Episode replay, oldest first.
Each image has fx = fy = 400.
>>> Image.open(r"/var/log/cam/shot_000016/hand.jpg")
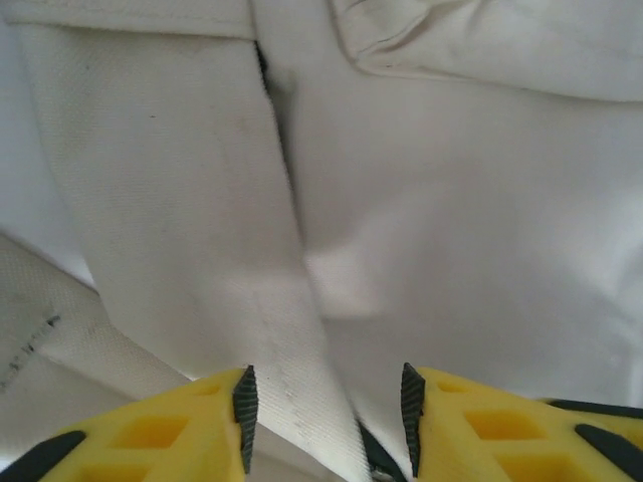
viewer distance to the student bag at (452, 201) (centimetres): 16
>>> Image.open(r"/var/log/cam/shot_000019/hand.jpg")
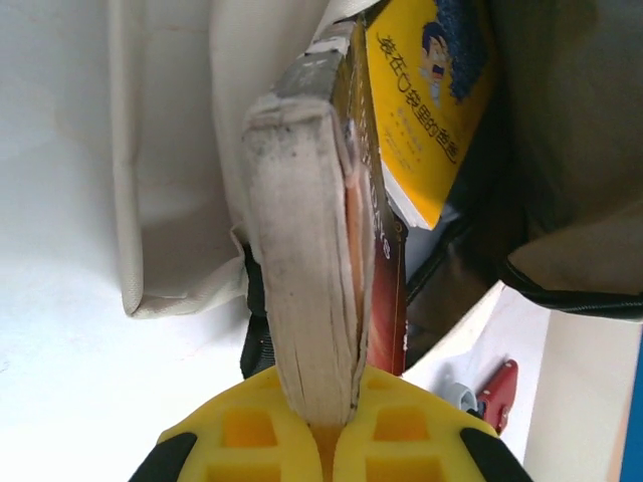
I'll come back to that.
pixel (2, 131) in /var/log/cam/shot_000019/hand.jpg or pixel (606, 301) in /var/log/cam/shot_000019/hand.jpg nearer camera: pixel (2, 131) in /var/log/cam/shot_000019/hand.jpg
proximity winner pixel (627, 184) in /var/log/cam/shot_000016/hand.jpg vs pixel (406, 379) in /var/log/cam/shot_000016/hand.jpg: pixel (406, 379) in /var/log/cam/shot_000016/hand.jpg
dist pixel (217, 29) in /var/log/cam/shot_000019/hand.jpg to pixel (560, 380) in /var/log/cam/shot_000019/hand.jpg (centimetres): 78
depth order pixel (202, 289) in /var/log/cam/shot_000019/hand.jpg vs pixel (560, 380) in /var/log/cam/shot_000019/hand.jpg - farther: pixel (560, 380) in /var/log/cam/shot_000019/hand.jpg
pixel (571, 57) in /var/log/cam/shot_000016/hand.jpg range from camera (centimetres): 16
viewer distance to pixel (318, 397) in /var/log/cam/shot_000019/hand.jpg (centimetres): 6
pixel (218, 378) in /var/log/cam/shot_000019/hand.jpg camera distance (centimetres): 22
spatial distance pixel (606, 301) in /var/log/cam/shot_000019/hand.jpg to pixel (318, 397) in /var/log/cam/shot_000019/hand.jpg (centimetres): 16
